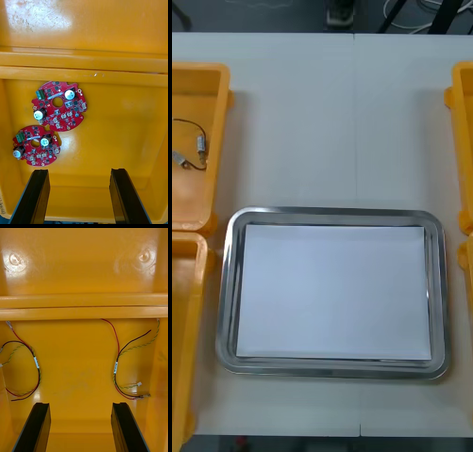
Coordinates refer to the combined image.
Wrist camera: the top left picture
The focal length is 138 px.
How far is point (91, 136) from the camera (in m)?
0.272
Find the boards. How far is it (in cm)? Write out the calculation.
Location: (59, 105)
Edges: (34, 105), (86, 107)
Span in pixels = √((86 − 34)² + (107 − 105)²) = 52 px
Actual span ≈ 9.2 cm
Depth = focal length × actual span ÷ span in pixels = 138 × 9.2 ÷ 52 = 24.4 cm
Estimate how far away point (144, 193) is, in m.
0.315
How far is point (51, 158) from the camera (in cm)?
28.6
